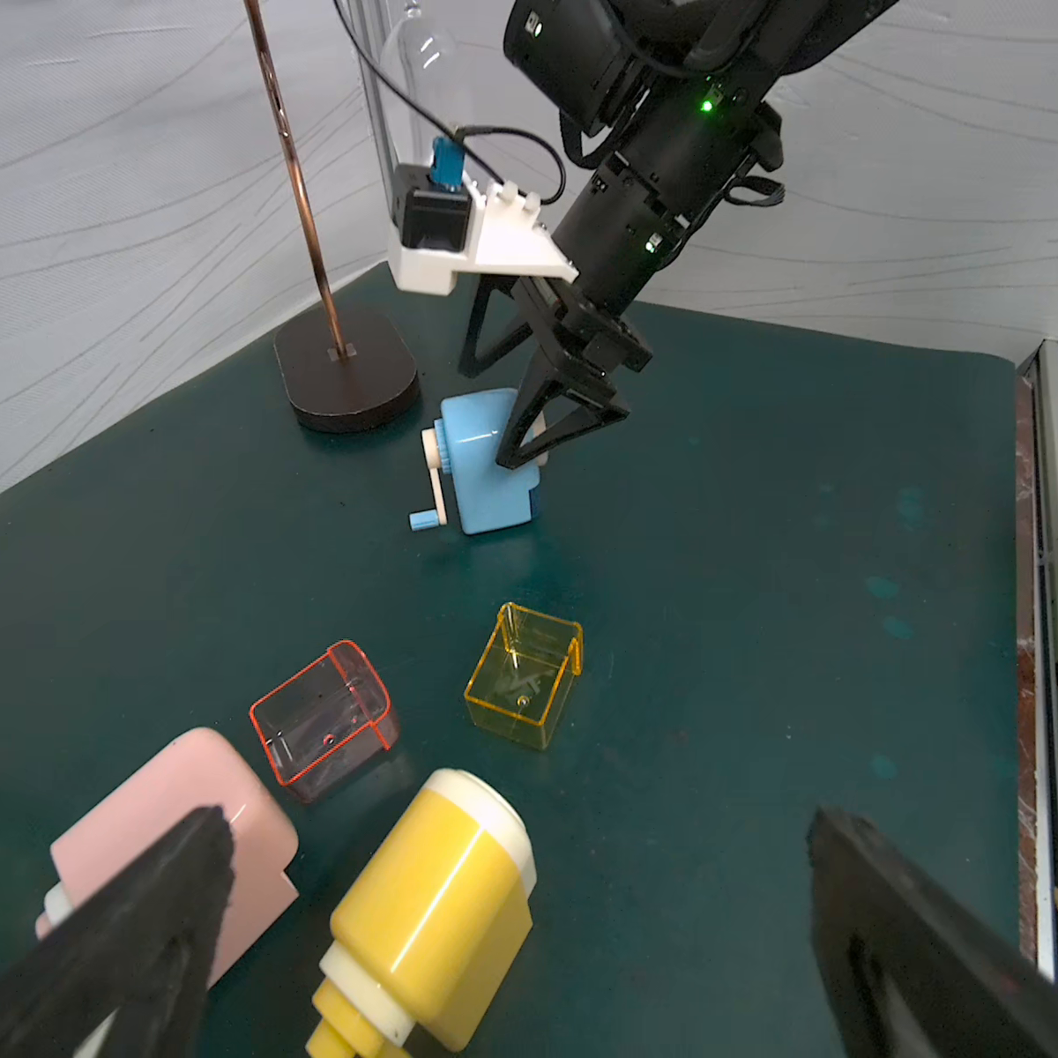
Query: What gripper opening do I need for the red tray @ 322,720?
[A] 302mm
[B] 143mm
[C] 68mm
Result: C
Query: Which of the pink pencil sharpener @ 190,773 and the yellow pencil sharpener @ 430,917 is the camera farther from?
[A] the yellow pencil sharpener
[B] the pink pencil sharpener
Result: B
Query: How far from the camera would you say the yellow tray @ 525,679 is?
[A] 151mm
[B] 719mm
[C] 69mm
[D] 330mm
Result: D
